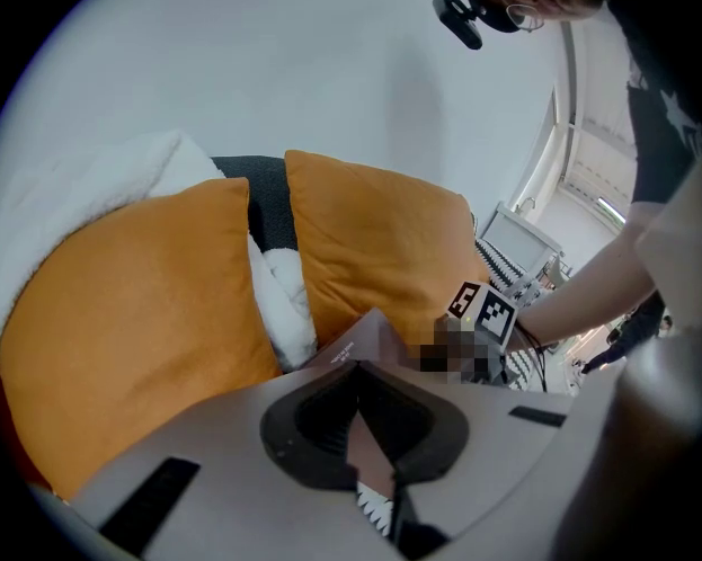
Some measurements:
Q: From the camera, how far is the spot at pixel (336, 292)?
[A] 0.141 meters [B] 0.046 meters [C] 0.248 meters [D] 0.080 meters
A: C
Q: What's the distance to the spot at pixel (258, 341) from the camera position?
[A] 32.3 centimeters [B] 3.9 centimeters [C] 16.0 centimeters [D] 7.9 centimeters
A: C
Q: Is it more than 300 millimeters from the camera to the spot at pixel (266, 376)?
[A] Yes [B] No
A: B
